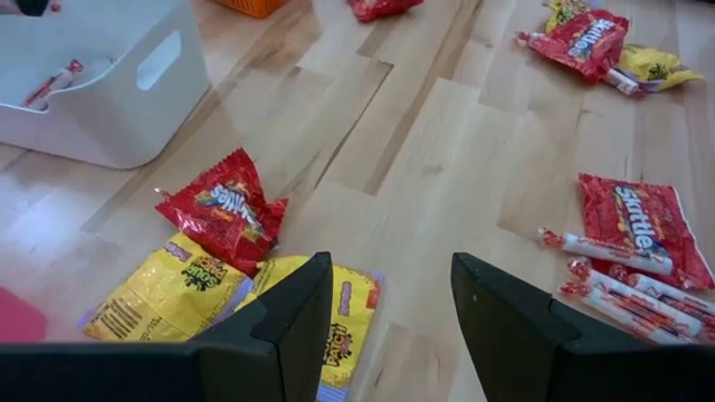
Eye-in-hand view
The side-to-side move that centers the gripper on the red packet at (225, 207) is 0.100m left.
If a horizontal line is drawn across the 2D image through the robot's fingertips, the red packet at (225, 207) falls above it.
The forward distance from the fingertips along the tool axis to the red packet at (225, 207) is 0.128m.
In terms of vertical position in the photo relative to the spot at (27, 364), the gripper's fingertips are further up.
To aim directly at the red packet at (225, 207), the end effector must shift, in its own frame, down.
